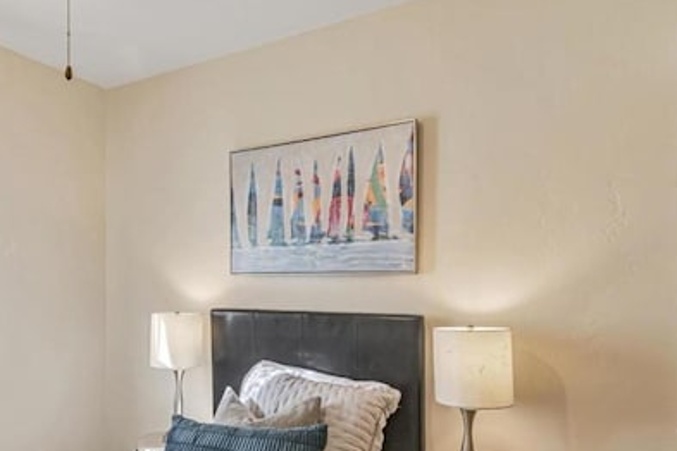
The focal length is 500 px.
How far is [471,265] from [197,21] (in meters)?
1.70

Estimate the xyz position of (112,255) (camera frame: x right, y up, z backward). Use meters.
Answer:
(-1.45, -0.19, -2.99)

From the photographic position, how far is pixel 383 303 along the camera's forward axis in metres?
2.27

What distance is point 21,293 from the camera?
2.48 m

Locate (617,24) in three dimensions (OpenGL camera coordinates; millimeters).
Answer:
(978, 705, -2064)

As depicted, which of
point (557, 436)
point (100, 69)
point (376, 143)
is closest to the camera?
point (557, 436)

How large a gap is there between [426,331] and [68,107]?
2422 millimetres

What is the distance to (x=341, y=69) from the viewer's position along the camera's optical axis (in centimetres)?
248

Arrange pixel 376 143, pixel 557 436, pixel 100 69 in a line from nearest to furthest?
1. pixel 557 436
2. pixel 376 143
3. pixel 100 69

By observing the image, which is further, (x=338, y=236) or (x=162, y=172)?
(x=162, y=172)

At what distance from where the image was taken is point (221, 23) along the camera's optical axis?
8.08ft

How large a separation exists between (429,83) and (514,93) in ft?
1.12

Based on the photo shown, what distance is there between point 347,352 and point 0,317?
72.2 inches

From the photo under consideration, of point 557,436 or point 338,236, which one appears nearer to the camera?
point 557,436

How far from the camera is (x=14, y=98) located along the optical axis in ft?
8.36

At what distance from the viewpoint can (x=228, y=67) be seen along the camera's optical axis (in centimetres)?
275

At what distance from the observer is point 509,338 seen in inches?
71.9

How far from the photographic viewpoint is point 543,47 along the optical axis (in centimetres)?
215

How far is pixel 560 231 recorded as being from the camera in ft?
6.70

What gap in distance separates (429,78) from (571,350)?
1246 millimetres

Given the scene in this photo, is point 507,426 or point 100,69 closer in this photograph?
point 507,426

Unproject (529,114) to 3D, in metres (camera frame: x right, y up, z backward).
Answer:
(0.72, 0.42, -2.14)

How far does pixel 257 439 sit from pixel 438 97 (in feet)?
5.22
